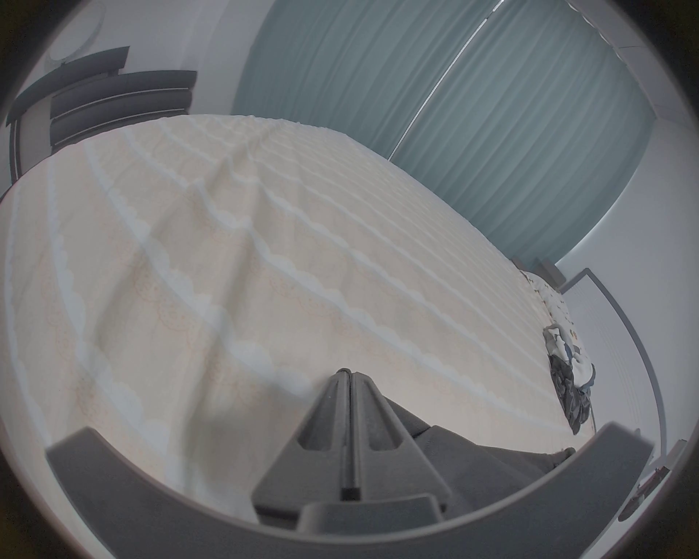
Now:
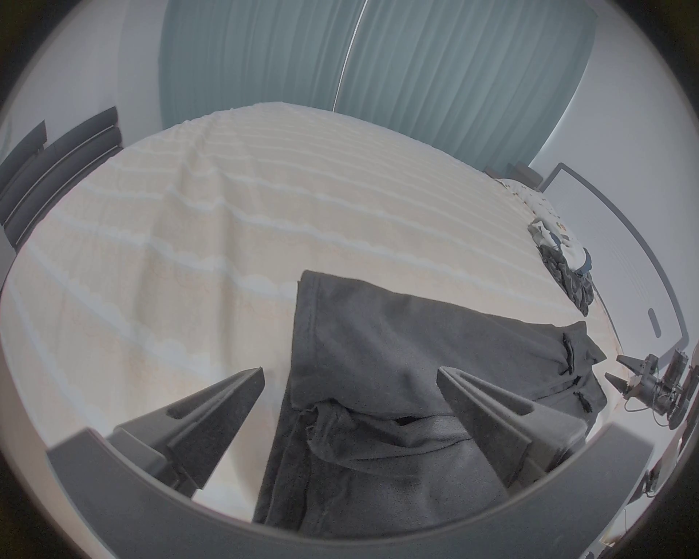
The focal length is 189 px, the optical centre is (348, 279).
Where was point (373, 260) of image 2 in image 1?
[396, 359]
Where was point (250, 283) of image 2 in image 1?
[244, 354]
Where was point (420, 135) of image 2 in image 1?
[461, 209]
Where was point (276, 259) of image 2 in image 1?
[286, 329]
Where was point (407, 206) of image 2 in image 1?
[443, 292]
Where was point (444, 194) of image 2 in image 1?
[477, 283]
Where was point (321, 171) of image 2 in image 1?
[366, 224]
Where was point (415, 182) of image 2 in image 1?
[453, 263]
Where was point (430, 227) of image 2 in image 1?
[460, 324]
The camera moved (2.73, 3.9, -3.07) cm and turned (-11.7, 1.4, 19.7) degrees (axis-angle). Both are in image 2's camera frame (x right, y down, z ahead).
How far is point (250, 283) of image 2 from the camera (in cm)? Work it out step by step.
Match in image 1: (244, 354)
Lens distortion: too large to triangulate
Depth ~ 13.6 cm
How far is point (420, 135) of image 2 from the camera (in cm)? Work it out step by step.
Match in image 1: (461, 209)
Lens distortion: too large to triangulate
Depth ~ 114.9 cm
